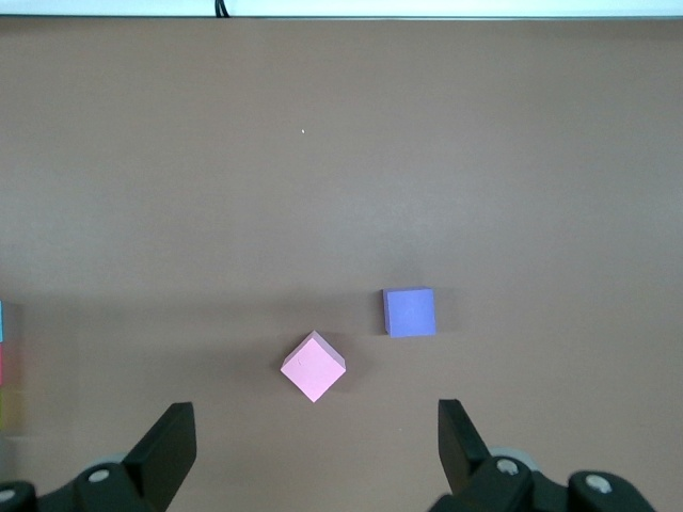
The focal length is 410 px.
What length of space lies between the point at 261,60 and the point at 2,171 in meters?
0.400

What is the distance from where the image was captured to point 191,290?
1.930ft

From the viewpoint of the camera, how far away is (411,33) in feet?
1.936

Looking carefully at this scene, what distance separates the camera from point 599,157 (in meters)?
0.597

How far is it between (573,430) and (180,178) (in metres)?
0.678

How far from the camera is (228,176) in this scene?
0.587 metres

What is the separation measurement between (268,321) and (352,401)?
0.168 meters

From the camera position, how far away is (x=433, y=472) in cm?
59.8

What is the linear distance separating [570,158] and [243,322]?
0.529m

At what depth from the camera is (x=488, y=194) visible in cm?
59.5

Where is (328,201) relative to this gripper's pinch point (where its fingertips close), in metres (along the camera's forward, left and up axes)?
(0.427, 0.012, 0.141)

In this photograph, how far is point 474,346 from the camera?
597 millimetres

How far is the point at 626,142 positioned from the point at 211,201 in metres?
0.608

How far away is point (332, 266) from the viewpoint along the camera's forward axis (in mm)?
592

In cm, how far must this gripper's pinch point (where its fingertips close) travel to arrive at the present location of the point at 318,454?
48.7

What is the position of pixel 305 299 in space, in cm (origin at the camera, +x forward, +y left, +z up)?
(59.2, 5.5, -5.9)

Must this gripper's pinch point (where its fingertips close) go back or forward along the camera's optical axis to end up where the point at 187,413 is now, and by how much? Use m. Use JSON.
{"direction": "back", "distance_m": 0.021}

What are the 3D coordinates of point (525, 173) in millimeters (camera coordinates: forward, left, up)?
(596, -263, 122)

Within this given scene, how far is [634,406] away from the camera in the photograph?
0.602 metres

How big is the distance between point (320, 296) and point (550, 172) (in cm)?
37.8

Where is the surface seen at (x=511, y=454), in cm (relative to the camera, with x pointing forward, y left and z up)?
(59.9, -24.5, -28.9)

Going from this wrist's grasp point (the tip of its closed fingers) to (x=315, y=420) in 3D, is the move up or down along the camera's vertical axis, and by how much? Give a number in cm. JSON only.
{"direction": "down", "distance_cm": 17.6}
